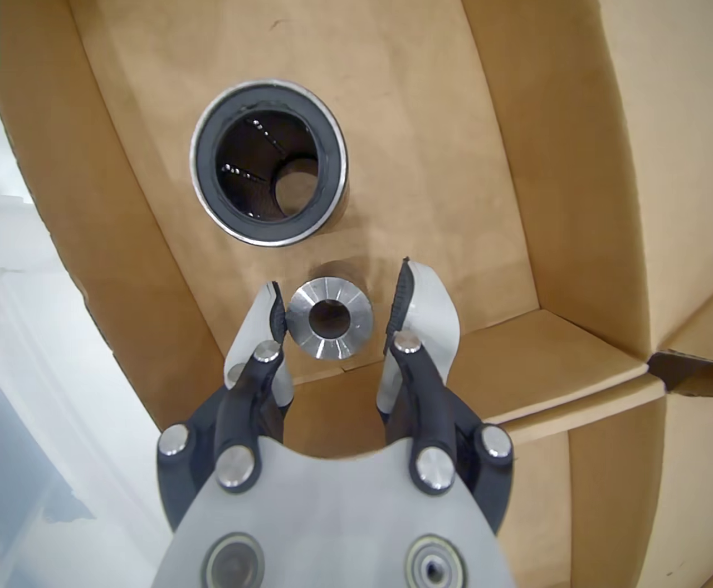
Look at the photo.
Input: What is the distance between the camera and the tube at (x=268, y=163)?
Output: Around 4.9 inches.
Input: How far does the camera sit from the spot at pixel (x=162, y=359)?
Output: 5.2 inches or so.
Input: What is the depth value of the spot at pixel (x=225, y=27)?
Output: 5.1 inches or so.
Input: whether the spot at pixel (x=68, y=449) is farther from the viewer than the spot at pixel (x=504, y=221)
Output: yes
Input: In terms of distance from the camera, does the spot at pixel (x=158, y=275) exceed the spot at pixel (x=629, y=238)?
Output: yes
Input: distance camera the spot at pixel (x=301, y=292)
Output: Estimated at 4.3 inches.
